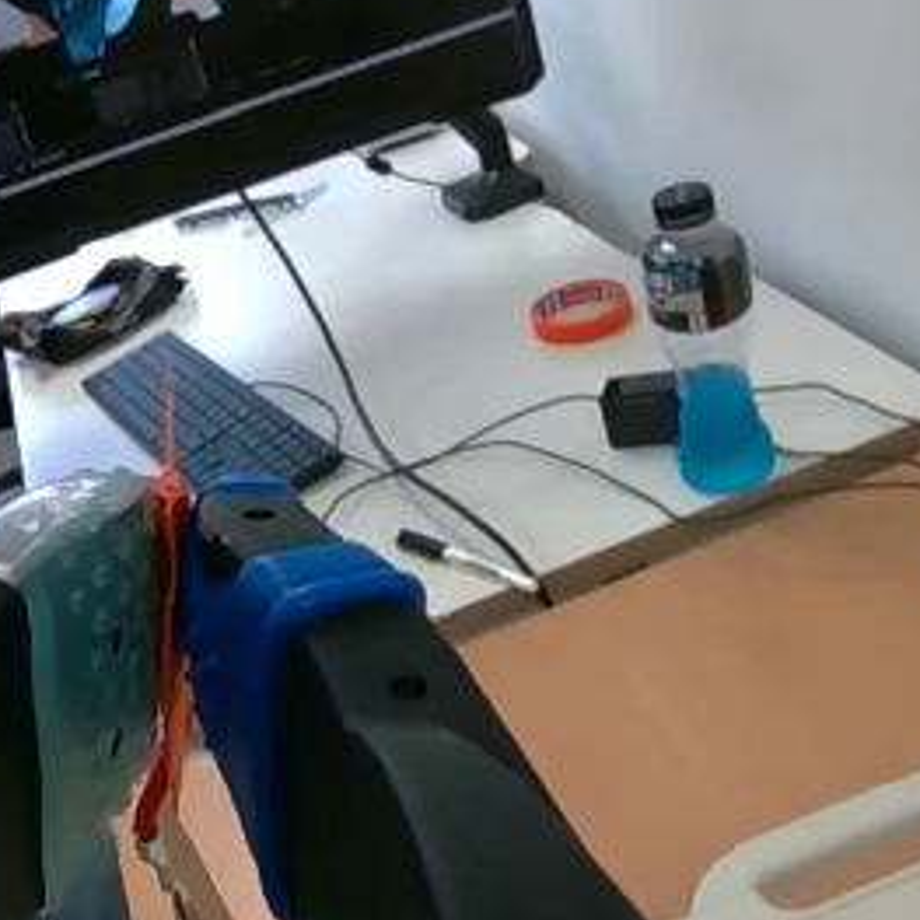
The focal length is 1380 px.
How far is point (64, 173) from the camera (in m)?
1.286
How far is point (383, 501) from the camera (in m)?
1.096
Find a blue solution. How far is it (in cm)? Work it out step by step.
Location: (725, 453)
Edges: (727, 365), (727, 494)
Span in pixels = 494 - 365 = 129 px
Real span ≈ 9.5 cm
Depth = focal length × real span / span in pixels = 1380 × 9.5 / 129 = 101.6 cm
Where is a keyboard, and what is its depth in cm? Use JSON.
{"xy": [229, 432], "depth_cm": 125.2}
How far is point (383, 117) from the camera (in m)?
1.309
